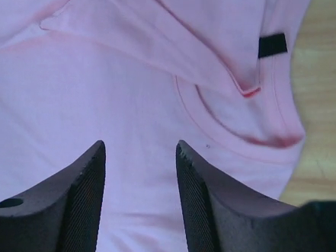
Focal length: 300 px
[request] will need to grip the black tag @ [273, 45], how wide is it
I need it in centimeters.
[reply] 2.1 centimeters
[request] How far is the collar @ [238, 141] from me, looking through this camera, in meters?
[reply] 0.256 meters
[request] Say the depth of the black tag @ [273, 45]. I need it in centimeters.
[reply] 22.8 centimeters
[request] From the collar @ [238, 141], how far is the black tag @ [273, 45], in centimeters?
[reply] 8.4 centimeters
